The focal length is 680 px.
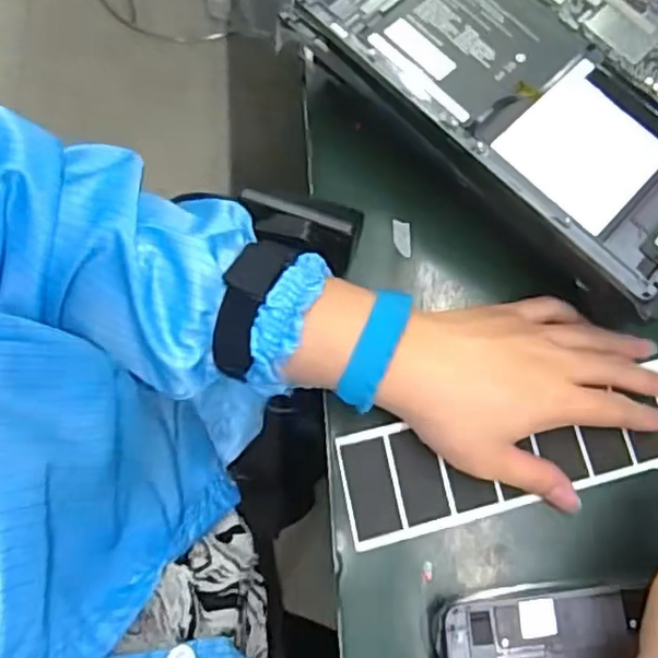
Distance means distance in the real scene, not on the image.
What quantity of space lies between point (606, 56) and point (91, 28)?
48.63 inches

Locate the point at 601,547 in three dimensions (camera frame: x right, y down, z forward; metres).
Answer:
(0.150, 0.119, 0.369)

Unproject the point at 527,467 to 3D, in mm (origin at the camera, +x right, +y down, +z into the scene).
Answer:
(106, 72, 357)

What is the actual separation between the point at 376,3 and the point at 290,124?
803 mm

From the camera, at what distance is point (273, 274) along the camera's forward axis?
13.61 inches

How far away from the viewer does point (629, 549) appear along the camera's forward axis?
36.8cm

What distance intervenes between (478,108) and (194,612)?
0.948 ft

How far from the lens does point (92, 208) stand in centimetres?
34.9

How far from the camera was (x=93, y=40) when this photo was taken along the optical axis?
133.2cm

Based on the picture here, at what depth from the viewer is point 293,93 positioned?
114.5cm

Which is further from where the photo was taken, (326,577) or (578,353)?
(326,577)

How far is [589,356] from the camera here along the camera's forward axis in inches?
14.29

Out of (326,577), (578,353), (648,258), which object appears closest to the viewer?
(648,258)

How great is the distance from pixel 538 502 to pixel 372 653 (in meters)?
0.113

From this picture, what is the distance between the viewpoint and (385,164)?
1.489ft

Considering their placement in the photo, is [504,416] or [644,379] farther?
[644,379]

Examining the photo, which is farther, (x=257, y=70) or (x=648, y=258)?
(x=257, y=70)

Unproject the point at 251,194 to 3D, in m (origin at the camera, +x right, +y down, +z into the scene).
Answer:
(-0.042, -0.077, 0.385)

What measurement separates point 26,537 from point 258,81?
109.0cm

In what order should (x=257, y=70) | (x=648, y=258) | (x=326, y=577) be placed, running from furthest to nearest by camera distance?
(x=257, y=70) → (x=326, y=577) → (x=648, y=258)

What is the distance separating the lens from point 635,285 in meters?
0.318

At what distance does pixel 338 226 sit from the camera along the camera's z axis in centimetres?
37.9

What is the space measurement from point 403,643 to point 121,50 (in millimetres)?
1257
